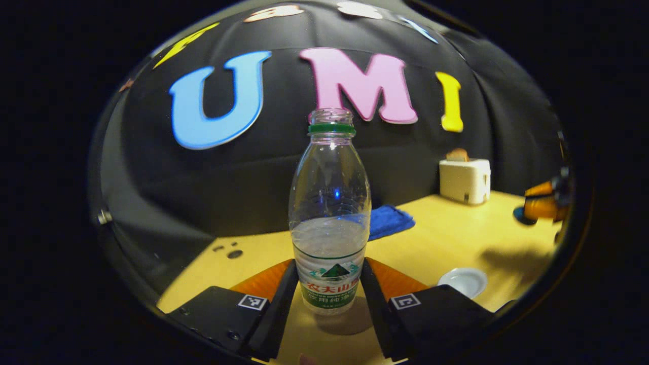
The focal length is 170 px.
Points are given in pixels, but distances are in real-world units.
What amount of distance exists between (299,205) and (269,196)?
0.364m

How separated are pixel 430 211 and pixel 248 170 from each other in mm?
521

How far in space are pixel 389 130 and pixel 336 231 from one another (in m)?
0.426

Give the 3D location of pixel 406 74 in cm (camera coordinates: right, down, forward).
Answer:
(25.3, -40.5, 36.2)

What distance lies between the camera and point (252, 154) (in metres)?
0.374

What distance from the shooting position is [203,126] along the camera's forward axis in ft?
1.000

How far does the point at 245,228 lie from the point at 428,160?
2.138 ft

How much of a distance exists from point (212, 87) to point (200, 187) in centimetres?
32.3

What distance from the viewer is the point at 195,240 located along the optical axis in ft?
1.387

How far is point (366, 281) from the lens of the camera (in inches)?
4.01

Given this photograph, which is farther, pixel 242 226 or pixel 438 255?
pixel 242 226

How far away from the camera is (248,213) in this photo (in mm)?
434

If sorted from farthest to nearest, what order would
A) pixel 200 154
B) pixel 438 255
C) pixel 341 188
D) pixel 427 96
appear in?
1. pixel 427 96
2. pixel 200 154
3. pixel 438 255
4. pixel 341 188

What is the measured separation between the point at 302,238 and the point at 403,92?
1.686ft

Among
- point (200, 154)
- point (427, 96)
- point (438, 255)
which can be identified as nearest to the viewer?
point (438, 255)

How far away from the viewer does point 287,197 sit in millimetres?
441

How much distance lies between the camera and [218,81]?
26.8 centimetres

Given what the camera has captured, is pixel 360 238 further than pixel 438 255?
No

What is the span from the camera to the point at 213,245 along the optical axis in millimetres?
374

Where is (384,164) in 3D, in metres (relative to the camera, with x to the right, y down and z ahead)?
(0.164, -0.070, 0.459)

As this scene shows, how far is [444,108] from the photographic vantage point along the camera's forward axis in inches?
16.79

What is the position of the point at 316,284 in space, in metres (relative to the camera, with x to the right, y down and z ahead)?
(-0.008, 0.081, 0.098)

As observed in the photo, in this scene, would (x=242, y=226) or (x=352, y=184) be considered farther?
(x=242, y=226)
